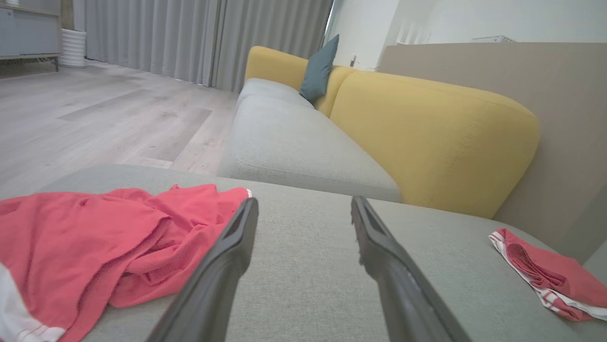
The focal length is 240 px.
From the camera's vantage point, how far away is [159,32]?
3091 mm

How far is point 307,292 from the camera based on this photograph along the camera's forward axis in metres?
0.248

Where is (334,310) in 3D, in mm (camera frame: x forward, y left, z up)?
(238, -33, -144)

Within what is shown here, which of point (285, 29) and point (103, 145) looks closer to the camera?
point (103, 145)

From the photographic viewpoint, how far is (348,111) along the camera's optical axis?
1402 mm

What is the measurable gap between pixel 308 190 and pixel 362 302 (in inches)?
10.37

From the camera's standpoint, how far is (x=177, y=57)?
10.593ft

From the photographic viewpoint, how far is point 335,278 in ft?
0.903

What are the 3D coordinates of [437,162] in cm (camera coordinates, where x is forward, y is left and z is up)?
(70.7, -40.0, 2.5)

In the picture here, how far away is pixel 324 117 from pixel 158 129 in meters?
1.067

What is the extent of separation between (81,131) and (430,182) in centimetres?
167.4

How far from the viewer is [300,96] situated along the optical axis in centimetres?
209.3

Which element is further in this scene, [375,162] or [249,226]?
[375,162]

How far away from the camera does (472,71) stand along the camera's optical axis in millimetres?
1026

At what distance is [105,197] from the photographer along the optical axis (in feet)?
0.875

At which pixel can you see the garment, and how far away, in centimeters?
(88, 242), 20.1 centimeters

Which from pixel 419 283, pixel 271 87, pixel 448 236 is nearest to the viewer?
pixel 419 283

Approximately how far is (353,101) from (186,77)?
9.504ft
